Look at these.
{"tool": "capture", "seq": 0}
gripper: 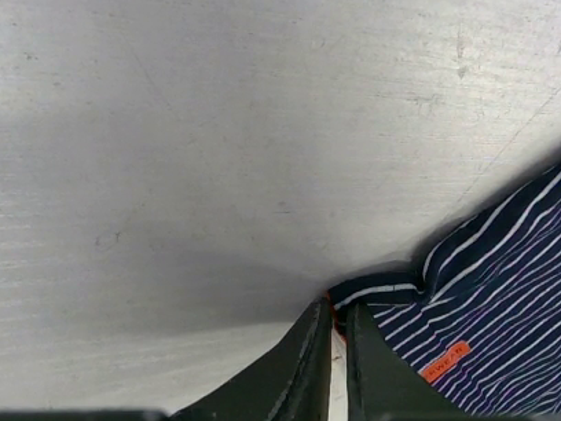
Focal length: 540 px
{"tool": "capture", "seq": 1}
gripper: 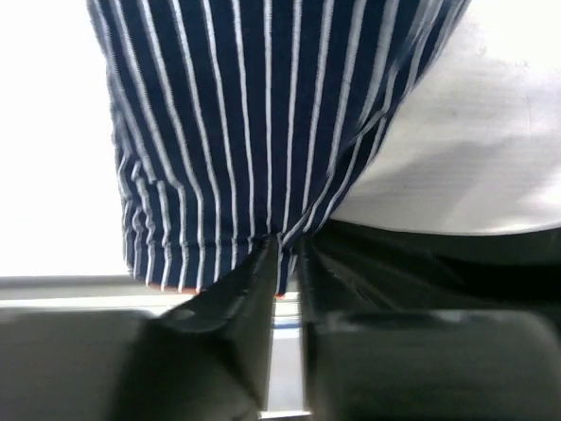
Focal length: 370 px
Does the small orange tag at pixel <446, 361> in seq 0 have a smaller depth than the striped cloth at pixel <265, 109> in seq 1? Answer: No.
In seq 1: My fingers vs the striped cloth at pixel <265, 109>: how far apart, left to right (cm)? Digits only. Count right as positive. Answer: -0.6
